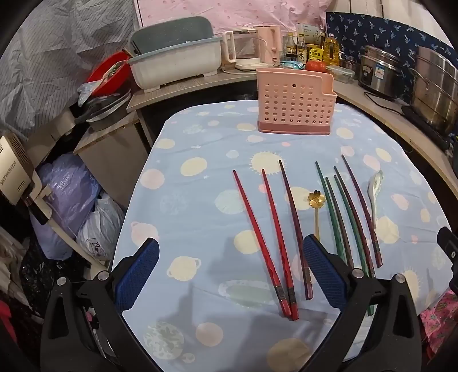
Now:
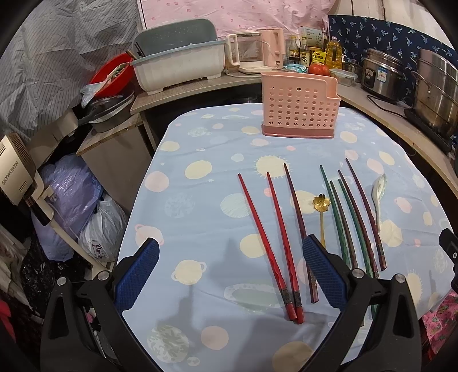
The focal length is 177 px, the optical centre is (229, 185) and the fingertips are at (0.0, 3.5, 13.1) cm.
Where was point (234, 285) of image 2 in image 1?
[228, 281]
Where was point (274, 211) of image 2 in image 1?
[269, 207]
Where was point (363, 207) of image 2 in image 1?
[359, 203]
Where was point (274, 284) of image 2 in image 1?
[269, 280]
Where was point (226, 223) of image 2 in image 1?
[220, 219]
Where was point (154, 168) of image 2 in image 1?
[149, 165]
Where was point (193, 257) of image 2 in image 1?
[187, 254]
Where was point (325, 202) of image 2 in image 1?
[320, 198]
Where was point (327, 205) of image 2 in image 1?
[322, 202]
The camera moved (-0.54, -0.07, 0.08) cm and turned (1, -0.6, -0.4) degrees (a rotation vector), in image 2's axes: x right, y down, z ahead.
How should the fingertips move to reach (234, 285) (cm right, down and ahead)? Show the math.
Same point in image 1: (228, 281)
Lens distortion: too large to triangulate
Depth by eye: about 18.1 cm
Right of the camera: about 0.6 cm
Down from the camera: about 11.5 cm
Offset = (right, down, depth) - fingertips = (0.6, 11.5, 18.1) - (0.0, 3.5, 13.1) = (0.6, 8.0, 5.0) cm
Between the fingers? no
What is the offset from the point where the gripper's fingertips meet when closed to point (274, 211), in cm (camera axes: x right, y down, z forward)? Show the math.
Same point in image 1: (269, 207)
Lens distortion: small
Corrected for the turn = (269, 207) rotated by (-1, 0.6, 0.4) degrees = (271, 210)
Disparity in x = 271 - 274 = -3 px, too small to triangulate
Depth by eye: about 25.0 cm
Right of the camera: about 6.6 cm
Down from the camera: about 3.7 cm
Offset = (right, down, depth) - fingertips = (6.6, 3.7, 25.0) - (0.0, 3.5, 13.1) = (6.6, 0.2, 11.9) cm
Between the fingers? no
